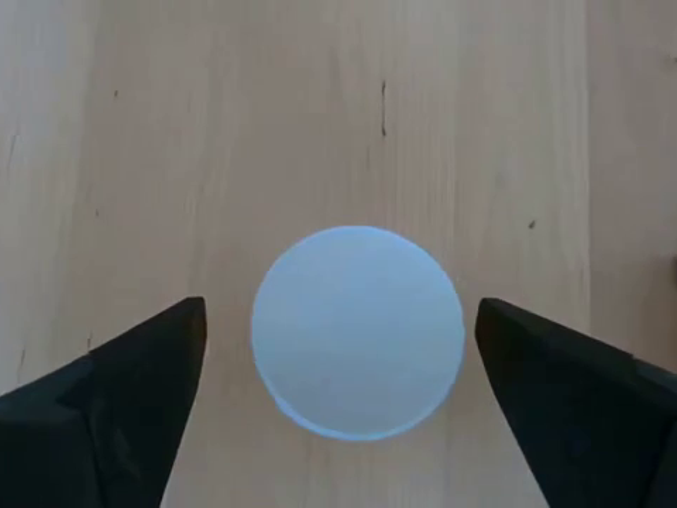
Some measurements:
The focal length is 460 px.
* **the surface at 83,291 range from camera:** 16 cm.
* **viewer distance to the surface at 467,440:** 16 cm.
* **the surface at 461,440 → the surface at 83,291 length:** 14 cm.
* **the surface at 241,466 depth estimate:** 15 cm.
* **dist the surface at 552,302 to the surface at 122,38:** 19 cm.
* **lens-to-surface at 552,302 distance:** 16 cm.
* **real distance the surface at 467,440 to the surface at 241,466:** 8 cm.
